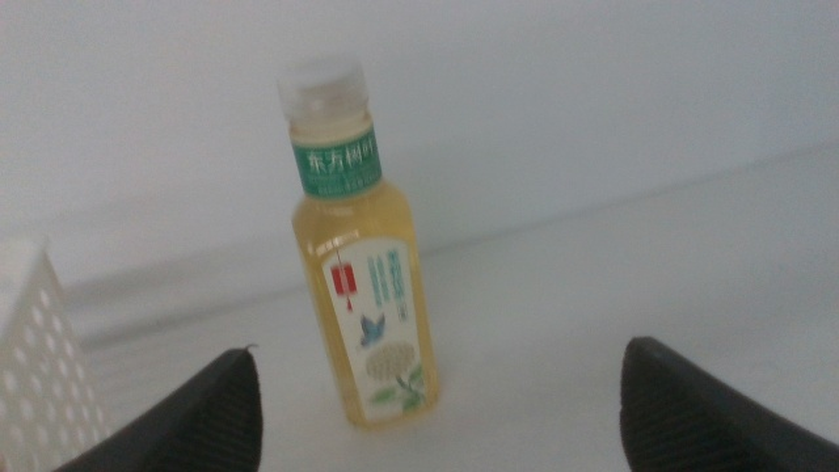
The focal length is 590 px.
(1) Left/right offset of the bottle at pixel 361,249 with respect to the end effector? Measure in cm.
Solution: left 3.3 cm
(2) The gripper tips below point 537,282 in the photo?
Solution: yes
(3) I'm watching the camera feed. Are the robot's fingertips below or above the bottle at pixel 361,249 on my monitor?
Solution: below
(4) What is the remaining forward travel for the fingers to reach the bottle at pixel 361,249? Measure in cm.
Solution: 17.4 cm
